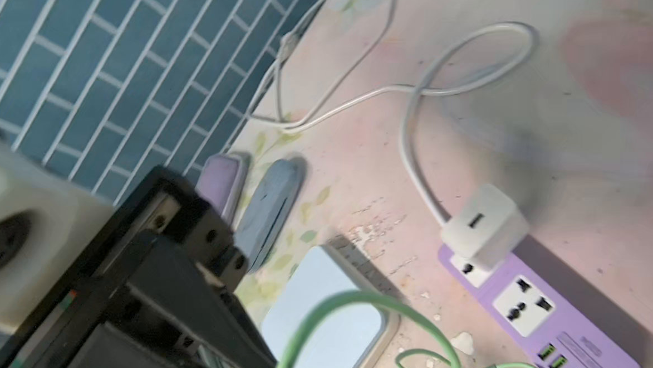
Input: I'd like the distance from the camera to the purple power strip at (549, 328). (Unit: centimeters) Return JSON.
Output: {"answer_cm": 28.4}
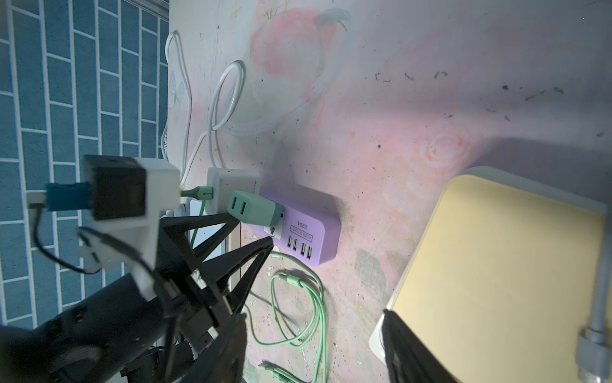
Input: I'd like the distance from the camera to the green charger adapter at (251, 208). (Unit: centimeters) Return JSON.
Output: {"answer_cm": 23.5}
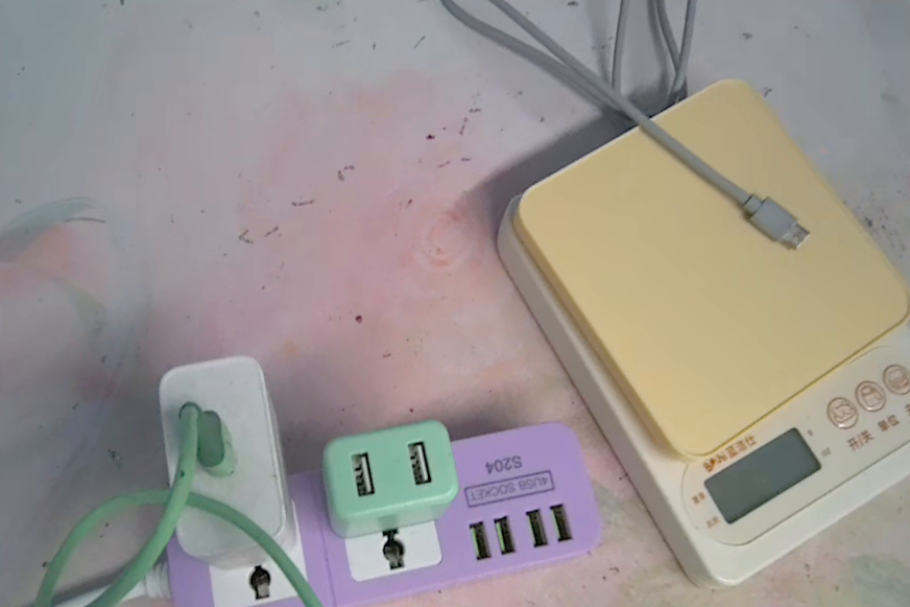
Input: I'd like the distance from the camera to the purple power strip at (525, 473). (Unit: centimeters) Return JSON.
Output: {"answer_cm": 26.4}
